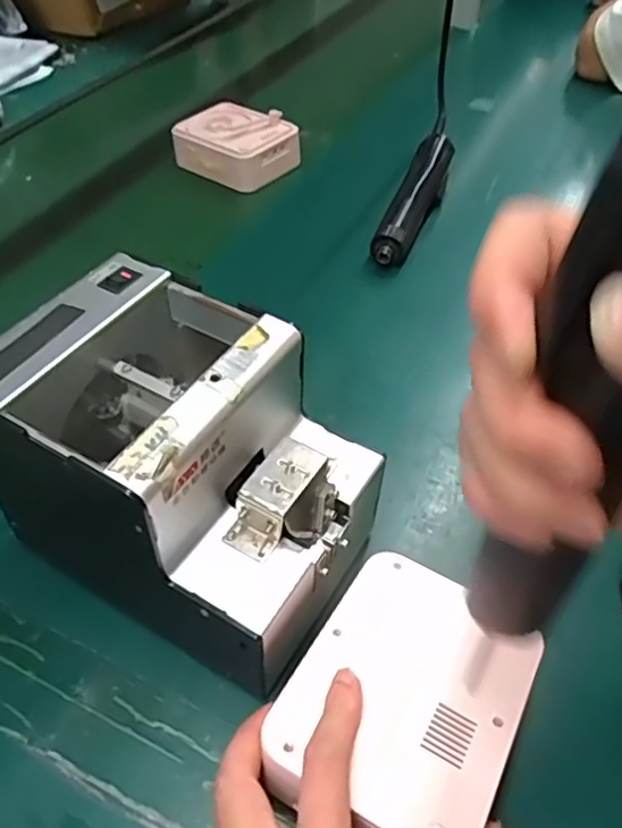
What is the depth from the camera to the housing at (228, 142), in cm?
76.5
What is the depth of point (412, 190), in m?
0.639
